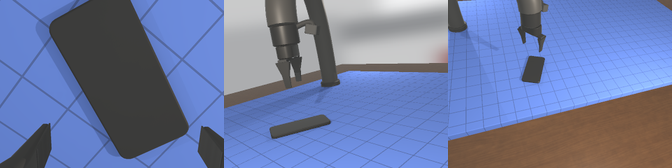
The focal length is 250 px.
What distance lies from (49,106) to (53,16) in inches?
3.39

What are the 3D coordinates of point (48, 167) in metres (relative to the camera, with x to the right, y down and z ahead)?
(-0.067, 0.089, 0.267)

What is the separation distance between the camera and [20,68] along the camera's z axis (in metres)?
0.235

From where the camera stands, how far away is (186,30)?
22.8cm

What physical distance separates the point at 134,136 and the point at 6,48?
5.78 inches

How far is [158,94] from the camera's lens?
23.6 cm

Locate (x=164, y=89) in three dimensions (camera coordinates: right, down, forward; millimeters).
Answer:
(48, 5, 235)

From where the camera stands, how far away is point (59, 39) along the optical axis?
0.220 m

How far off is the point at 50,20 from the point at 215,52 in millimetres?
151

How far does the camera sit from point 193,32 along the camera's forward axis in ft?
0.749

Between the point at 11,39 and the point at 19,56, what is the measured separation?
0.017m

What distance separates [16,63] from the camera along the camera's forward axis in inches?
9.19

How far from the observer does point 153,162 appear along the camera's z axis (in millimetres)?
268

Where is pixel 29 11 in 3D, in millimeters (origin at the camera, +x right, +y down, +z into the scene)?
(-72, -64, 220)

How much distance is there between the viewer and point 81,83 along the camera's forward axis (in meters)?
0.232

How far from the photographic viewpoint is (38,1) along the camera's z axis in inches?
8.58
